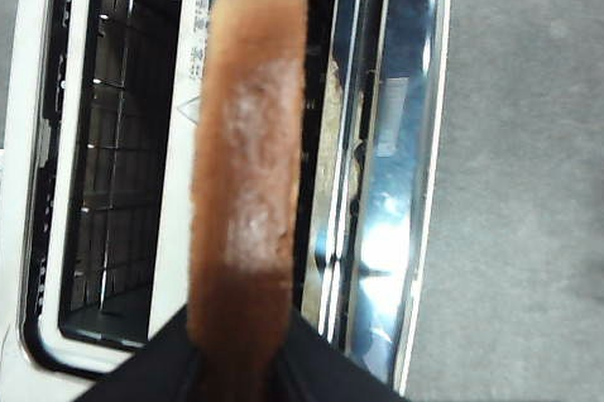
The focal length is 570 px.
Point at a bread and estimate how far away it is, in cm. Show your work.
Location: (247, 181)
Endpoints: (191, 227), (293, 234)
Apparent size = √((293 - 191)² + (234 - 227)²) = 102 px
Actual size ≈ 1.6 cm
Depth = focal length × actual size / apparent size = 570 × 1.6 / 102 = 8.9 cm
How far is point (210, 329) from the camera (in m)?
0.09
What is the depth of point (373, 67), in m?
0.18
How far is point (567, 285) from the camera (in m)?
0.32
